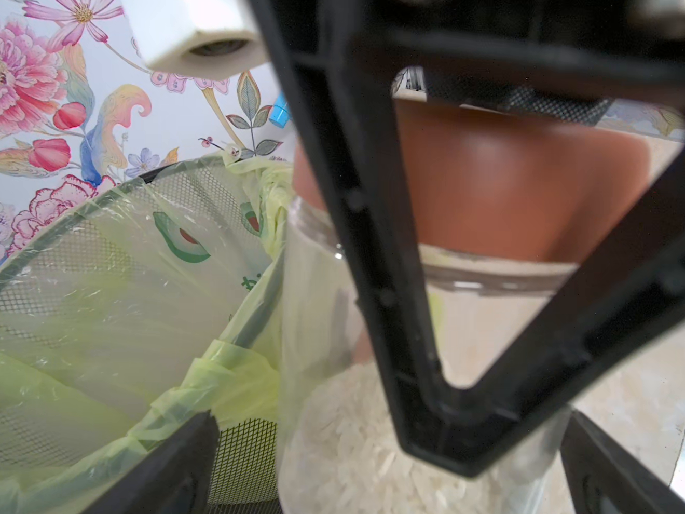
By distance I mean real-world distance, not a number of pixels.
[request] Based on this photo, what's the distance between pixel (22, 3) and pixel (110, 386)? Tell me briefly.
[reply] Roughly 422 millimetres in a straight line.
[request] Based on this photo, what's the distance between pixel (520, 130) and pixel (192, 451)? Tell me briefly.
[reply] Roughly 98 millimetres in a straight line.
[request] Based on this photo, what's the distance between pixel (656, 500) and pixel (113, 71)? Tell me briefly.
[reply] Roughly 644 millimetres in a straight line.
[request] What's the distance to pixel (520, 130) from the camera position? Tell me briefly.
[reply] 56 millimetres.
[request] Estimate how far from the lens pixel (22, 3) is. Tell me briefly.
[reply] Roughly 435 millimetres.
